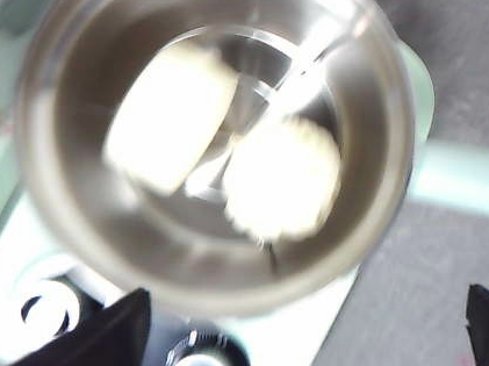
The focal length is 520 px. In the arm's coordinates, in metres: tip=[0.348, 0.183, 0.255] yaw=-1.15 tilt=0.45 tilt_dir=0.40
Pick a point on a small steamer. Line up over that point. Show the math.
Small steamer: pixel (220, 110)
Going straight down, the gripper lands at: (307, 270)
Offset right in the image ≈ -0.038 m
Offset up in the image ≈ 0.065 m
Image right, in the arm's axes = (cos(yaw), sin(yaw)) = (cos(-1.15), sin(-1.15)) = (0.408, -0.913)
Image up, in the arm's axes = (-sin(yaw), cos(yaw)) = (0.913, 0.408)
Move = offset right × image right + offset up × image up = -0.038 × (0.408, -0.913) + 0.065 × (0.913, 0.408) = (0.044, 0.061) m
Target = tip + move = (0.348, 0.183) + (0.044, 0.061) = (0.392, 0.244) m
Length of the move = √(0.044² + 0.061²) = 0.075 m
Already lined up (within 0.02 m)? 0.075 ≥ 0.02, so no
